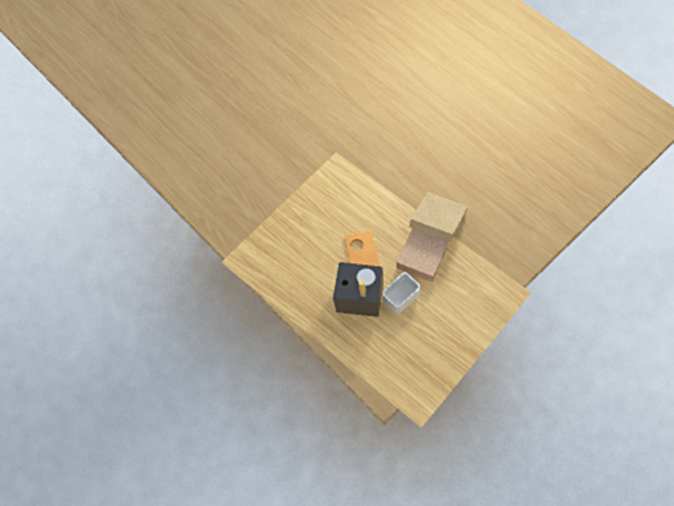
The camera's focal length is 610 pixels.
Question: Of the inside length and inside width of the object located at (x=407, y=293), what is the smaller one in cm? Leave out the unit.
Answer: 4.2

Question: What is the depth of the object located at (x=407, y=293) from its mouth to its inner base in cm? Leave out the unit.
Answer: 3.2

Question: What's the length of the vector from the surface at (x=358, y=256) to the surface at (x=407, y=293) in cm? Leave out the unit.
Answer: 12.6

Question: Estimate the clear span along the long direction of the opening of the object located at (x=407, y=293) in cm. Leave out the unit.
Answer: 6.1

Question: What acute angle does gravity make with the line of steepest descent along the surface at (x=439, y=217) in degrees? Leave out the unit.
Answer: 67

